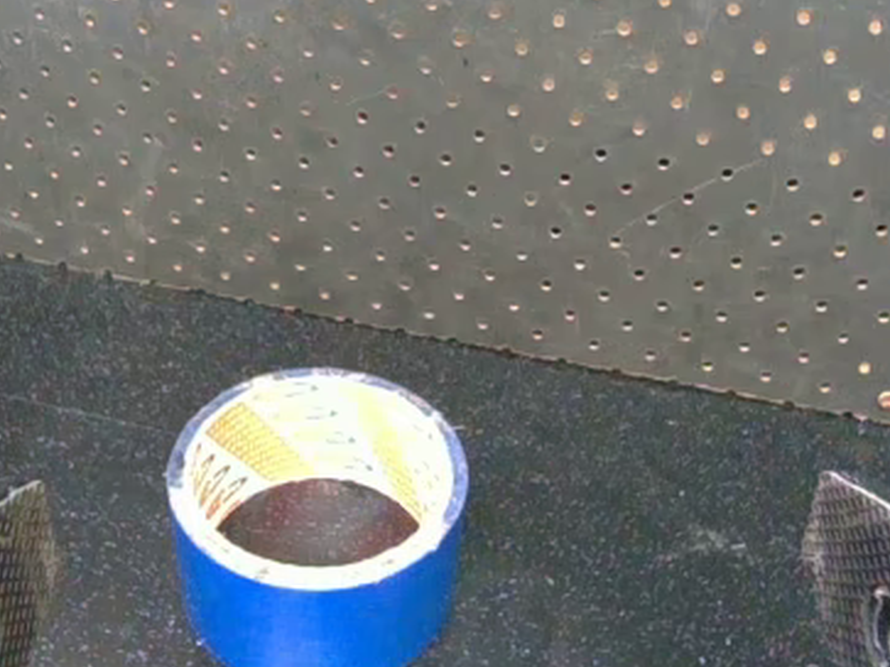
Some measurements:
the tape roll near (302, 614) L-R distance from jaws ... Left 3.5cm.
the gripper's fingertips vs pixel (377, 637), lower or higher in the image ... Higher.
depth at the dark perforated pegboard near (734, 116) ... 31.5cm.
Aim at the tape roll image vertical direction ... Down.
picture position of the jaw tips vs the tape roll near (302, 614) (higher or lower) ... Higher.
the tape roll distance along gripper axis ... 6.5cm.
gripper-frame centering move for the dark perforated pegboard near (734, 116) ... Right 11.4cm and down 3.2cm.
